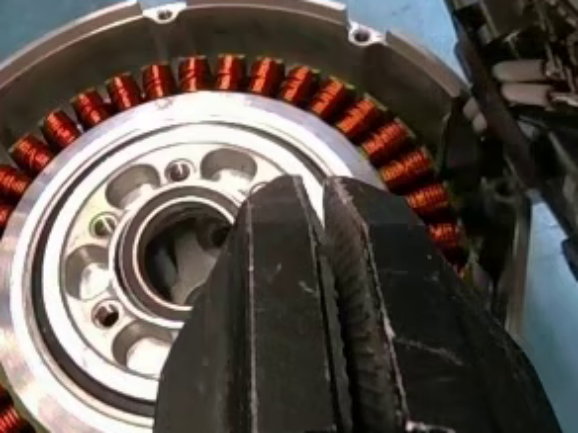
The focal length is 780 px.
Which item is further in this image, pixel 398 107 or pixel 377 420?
pixel 398 107

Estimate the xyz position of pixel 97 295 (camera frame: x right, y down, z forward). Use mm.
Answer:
(-28, 12, 114)

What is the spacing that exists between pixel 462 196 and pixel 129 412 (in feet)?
0.188

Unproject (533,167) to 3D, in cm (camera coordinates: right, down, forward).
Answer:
(3.0, -0.6, 9.9)

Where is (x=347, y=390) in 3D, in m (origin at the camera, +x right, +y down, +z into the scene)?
(0.005, 0.014, 0.066)

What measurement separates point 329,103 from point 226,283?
5.9 centimetres

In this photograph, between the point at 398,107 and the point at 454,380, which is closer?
the point at 454,380

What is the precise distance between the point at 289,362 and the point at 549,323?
0.276ft

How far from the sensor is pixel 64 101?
134 mm

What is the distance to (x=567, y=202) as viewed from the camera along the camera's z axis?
93mm

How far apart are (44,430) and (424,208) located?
2.46 inches

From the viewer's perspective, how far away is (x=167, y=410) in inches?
2.60

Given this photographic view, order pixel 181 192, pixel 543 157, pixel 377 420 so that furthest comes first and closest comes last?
pixel 181 192, pixel 543 157, pixel 377 420

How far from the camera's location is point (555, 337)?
13.5 cm

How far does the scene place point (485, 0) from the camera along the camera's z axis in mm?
95

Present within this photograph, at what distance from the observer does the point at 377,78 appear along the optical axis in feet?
0.427

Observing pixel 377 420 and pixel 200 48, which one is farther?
pixel 200 48

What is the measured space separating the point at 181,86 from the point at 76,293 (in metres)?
0.040

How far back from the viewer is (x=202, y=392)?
0.065 metres

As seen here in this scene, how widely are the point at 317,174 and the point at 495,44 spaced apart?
0.113ft

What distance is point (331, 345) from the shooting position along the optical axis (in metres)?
0.068

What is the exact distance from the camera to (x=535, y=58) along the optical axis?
3.65 inches

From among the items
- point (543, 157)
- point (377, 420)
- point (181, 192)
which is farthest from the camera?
point (181, 192)
